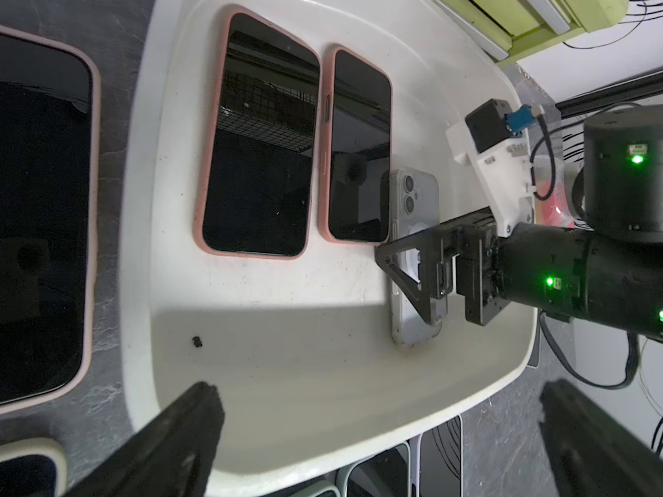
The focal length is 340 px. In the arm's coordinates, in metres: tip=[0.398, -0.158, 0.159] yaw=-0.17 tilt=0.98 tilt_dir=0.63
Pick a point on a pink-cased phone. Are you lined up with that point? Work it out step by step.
Pink-cased phone: pixel (326, 115)
Spot straight below the gripper: (193, 328)
Gap right in the picture ≈ 0.084 m
Gap up in the picture ≈ 0.143 m
Picture right, in the arm's axes = (cos(yaw), sin(yaw)) = (cos(-0.17), sin(-0.17)) = (0.986, -0.169)
Picture up, in the arm's axes = (-sin(yaw), cos(yaw)) = (0.169, 0.986)
Move = gap right · picture right + gap up · picture up = 0.084 · (0.986, -0.169) + 0.143 · (0.169, 0.986) = (0.107, 0.127) m
New position = tip + move = (0.398, -0.158) + (0.107, 0.127) = (0.505, -0.031) m
Distance to move = √(0.107² + 0.127²) = 0.166 m
Lined up (within 0.02 m)? 0.166 ≥ 0.02, so no
